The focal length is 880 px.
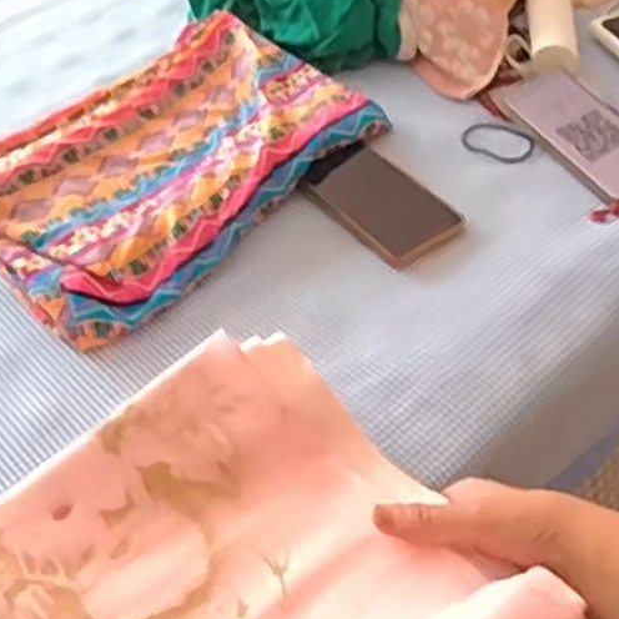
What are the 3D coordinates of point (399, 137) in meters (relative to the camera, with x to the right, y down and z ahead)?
(0.083, -0.159, 0.808)

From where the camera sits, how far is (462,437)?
60.2 cm

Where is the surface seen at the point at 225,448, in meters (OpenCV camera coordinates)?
(-0.051, 0.083, 0.538)

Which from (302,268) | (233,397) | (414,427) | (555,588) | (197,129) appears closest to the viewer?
(555,588)

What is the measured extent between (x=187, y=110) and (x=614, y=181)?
1.285ft

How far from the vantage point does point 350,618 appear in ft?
1.537

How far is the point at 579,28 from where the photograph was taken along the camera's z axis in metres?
0.909

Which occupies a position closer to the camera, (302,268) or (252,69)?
(302,268)

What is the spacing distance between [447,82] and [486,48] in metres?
0.053

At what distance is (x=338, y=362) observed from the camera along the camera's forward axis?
0.646 metres

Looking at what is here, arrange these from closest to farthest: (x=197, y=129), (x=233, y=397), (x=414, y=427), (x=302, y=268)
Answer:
(x=233, y=397), (x=414, y=427), (x=302, y=268), (x=197, y=129)

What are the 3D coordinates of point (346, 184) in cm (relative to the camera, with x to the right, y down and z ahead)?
(3.2, -10.8, 75.7)

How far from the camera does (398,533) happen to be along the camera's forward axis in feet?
1.598

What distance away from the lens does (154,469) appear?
0.529 meters

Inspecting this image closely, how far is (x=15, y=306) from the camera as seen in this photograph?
2.303ft

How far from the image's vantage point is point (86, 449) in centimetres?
53.2

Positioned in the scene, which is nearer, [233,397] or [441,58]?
[233,397]

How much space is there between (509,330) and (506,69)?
33.7cm

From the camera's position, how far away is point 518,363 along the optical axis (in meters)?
0.631

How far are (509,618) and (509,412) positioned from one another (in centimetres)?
19.2

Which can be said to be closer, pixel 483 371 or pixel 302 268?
pixel 483 371

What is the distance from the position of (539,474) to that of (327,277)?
0.216m

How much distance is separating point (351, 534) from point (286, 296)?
231mm
